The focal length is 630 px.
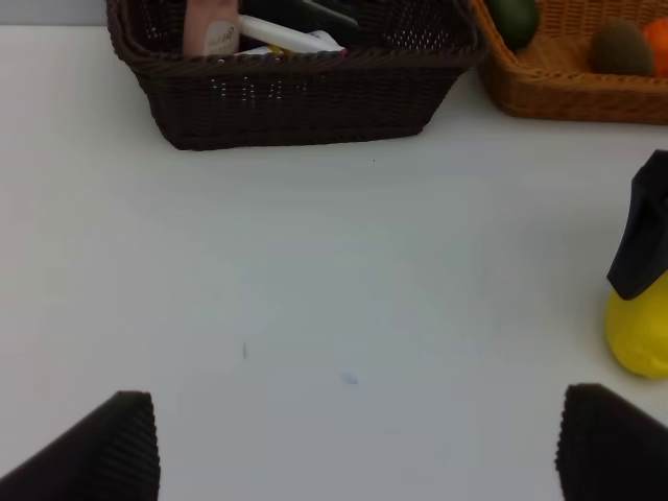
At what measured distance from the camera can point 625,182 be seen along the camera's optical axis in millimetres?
614

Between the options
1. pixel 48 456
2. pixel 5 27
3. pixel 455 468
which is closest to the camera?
pixel 48 456

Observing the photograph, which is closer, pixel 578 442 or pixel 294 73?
pixel 578 442

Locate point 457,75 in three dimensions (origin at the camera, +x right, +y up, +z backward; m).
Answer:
(0.099, 0.147, -0.528)

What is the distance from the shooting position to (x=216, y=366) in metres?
0.411

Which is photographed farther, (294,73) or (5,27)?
(5,27)

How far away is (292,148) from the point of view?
55.9 cm

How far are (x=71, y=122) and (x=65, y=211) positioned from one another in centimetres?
10.0

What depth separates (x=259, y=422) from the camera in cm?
39.2

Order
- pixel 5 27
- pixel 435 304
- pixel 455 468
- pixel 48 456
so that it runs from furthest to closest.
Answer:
pixel 5 27, pixel 435 304, pixel 455 468, pixel 48 456

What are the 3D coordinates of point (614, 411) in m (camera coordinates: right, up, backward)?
(0.045, -0.026, -0.104)

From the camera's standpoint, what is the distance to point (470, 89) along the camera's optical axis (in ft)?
2.192

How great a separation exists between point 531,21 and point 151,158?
40.5 centimetres

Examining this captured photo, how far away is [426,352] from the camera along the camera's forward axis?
1.468 feet

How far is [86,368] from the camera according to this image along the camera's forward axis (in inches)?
15.54

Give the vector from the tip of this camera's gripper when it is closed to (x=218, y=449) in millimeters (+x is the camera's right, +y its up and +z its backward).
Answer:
(-74, -86, -253)

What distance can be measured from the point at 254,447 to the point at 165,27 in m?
0.390

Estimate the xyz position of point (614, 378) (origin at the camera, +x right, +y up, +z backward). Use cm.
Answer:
(19.9, -9.1, -46.2)

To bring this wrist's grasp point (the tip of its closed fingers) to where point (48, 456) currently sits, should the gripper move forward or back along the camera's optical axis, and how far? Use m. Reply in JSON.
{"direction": "back", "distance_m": 0.029}

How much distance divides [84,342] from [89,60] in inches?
11.97

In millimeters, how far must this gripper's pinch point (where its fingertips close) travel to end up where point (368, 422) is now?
293

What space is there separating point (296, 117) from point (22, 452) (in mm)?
314

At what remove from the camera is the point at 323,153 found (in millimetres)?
563

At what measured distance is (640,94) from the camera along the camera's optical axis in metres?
0.616

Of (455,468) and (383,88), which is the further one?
(383,88)

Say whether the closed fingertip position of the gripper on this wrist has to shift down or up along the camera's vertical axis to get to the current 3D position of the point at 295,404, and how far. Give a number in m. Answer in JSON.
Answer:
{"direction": "down", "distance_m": 0.066}

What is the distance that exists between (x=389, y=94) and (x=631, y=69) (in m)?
0.290
